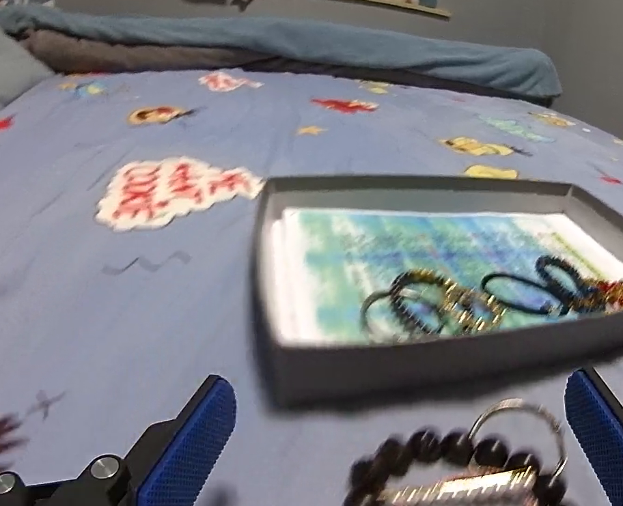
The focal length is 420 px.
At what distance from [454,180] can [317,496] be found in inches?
11.01

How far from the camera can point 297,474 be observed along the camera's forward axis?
14.7 centimetres

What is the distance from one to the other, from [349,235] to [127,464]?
0.825 ft

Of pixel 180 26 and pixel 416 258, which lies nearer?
pixel 416 258

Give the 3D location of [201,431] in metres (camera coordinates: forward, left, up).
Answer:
(0.095, 0.029, -0.043)

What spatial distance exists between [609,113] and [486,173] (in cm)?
185.9

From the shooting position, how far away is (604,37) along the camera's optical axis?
1.612 metres

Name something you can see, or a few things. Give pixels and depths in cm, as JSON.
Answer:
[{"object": "bedspread", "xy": [61, 302], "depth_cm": 22.2}]

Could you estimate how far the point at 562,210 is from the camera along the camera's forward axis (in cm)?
36.1

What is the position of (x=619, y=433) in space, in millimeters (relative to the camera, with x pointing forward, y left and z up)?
(66, -64, -40)

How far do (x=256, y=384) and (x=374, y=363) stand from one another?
2.26 inches

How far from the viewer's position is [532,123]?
81.6 cm

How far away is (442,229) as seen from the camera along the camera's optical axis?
32.5cm

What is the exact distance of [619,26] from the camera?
1494 millimetres

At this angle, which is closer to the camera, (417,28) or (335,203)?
(335,203)

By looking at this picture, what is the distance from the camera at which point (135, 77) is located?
2.875ft

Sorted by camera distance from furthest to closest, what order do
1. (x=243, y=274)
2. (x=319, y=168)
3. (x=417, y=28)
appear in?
(x=417, y=28) > (x=319, y=168) > (x=243, y=274)

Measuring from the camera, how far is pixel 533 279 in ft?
0.878
